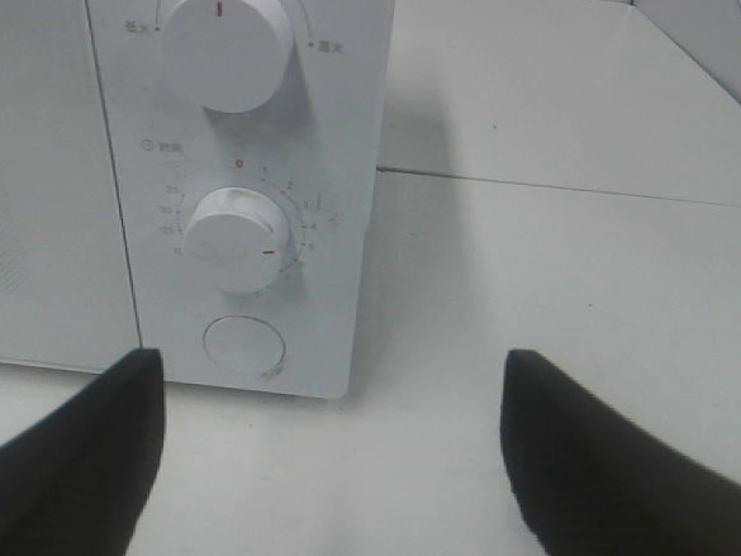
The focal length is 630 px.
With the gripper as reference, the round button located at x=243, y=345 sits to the left.
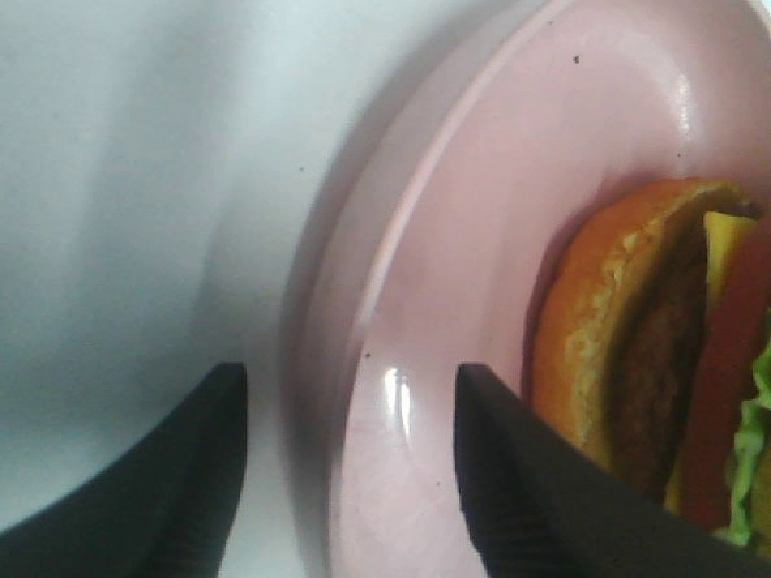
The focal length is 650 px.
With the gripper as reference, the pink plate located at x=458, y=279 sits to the right.
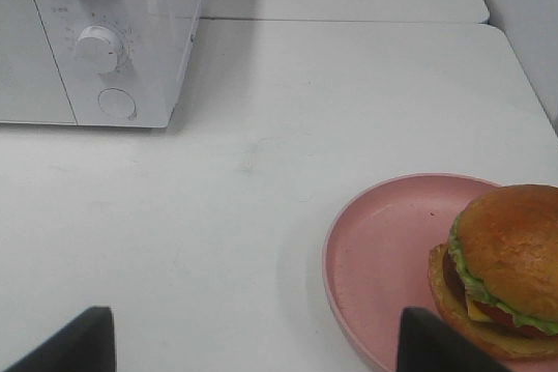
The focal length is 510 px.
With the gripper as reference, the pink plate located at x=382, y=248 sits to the right.
